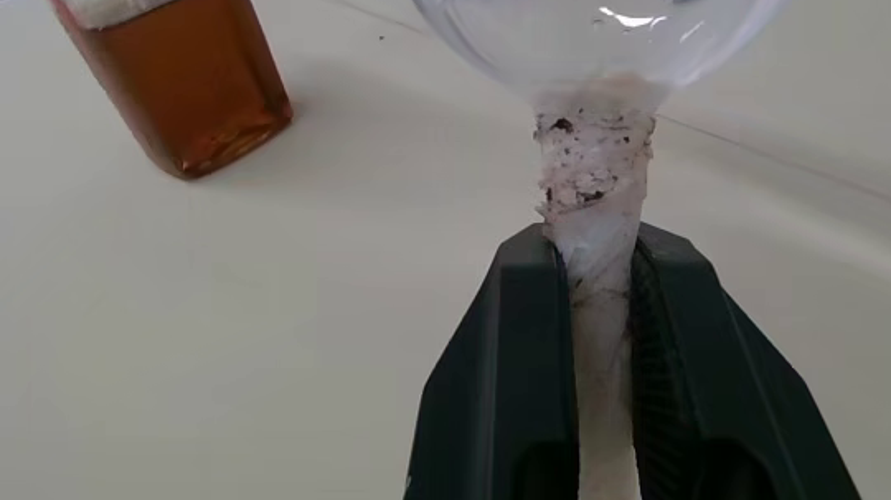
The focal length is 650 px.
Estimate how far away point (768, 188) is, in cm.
19.2
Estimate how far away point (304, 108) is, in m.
0.27
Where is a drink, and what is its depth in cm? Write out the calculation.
Pixel: (188, 75)
Endpoints: (155, 9), (217, 167)
Span in pixels = √((217 − 155)² + (167 − 9)²) = 170 px
True span ≈ 6.2 cm
Depth = focal length × true span ÷ span in pixels = 650 × 6.2 ÷ 170 = 23.7 cm
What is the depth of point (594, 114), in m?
0.08
